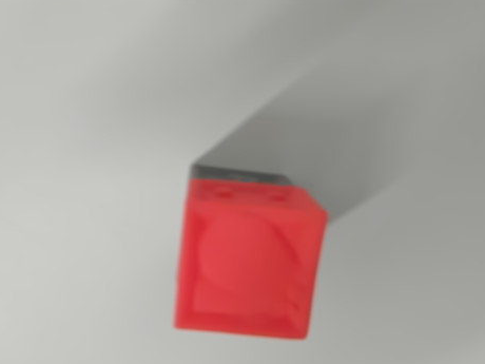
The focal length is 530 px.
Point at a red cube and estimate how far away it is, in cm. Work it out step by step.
Position in the image: (254, 228)
Opposite edges: (183, 246), (317, 261)
Apparent span = sqrt((317 - 183)^2 + (261 - 246)^2) = 135 px
Actual span: about 5.2 cm
Depth = focal length * actual span / apparent span = 530 * 5.2 / 135 = 20.4 cm
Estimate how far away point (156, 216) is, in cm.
31.0
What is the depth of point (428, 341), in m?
0.331
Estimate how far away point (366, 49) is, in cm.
28.3
